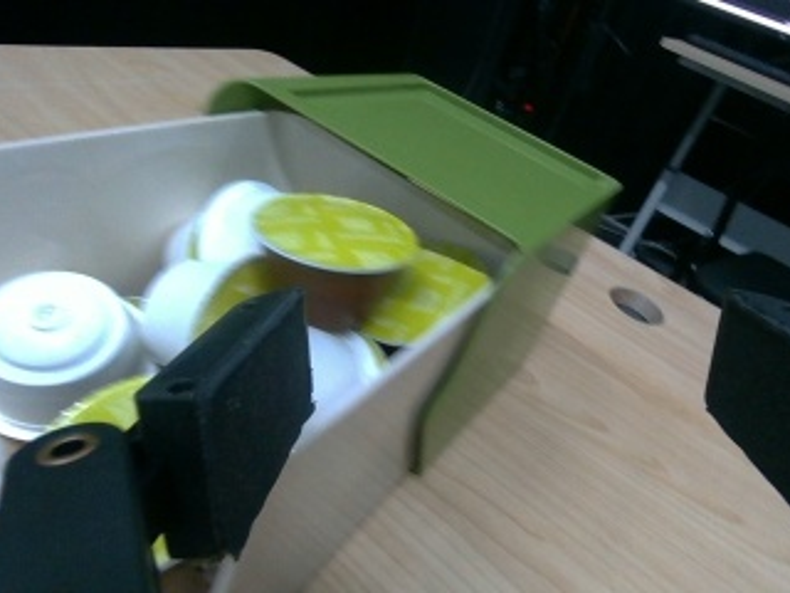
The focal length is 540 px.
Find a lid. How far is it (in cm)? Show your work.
Position in the image: (462, 154)
Edge pixels: (282, 80), (590, 215)
Span in the image = sqrt((590 - 282)^2 + (215 - 80)^2) = 336 px
Actual span: about 14.4 cm
Depth = focal length * actual span / span in the image = 540 * 14.4 / 336 = 23.1 cm
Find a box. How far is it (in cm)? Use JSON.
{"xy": [70, 203], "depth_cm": 17.9}
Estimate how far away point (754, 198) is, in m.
1.650
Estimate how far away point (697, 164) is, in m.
1.830
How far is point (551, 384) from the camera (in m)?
0.335
